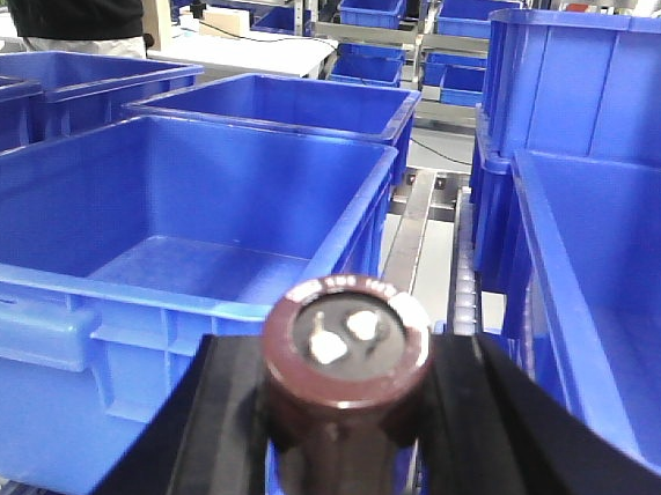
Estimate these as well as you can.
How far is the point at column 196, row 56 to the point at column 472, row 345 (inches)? ~72.7 in.
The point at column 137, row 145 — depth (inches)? ~26.7 in.
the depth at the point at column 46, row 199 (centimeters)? ~54.7 cm.
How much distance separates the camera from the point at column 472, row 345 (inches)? ~4.2 in.
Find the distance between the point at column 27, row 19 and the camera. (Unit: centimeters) ~149.5 cm.
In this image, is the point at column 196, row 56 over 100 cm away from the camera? Yes.
